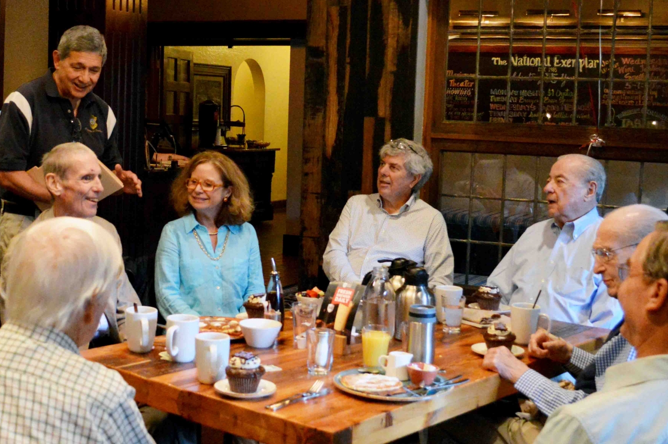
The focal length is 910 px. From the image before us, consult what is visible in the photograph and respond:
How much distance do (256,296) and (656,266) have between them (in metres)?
1.64

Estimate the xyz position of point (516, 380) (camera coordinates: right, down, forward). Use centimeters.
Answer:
(53, 46, 268)

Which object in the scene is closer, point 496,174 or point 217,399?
point 217,399

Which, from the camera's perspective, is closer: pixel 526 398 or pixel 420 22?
pixel 526 398

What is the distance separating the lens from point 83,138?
3.99 meters

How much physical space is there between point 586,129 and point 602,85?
0.82ft

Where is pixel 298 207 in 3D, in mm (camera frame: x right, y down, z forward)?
(-434, -181, 11171)

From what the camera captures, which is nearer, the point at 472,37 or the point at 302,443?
the point at 302,443

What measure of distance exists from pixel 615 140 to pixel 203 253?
2353 millimetres

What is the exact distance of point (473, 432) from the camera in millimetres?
3001

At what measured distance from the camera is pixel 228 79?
1447cm

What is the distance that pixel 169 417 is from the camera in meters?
2.85

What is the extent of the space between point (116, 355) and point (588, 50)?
3202mm

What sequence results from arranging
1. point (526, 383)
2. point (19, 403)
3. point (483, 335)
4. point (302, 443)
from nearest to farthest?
1. point (19, 403)
2. point (302, 443)
3. point (526, 383)
4. point (483, 335)

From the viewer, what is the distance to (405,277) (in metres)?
3.06

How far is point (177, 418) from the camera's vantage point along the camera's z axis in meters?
2.88

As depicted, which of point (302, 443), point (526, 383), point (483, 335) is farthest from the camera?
point (483, 335)

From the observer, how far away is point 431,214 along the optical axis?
427 centimetres

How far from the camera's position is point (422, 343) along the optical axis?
2.71m

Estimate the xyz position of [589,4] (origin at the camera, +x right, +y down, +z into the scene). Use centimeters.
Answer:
(135, -115, 485)

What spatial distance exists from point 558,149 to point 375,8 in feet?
4.16

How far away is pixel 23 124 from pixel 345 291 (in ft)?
5.46

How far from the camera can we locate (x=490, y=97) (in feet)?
16.6
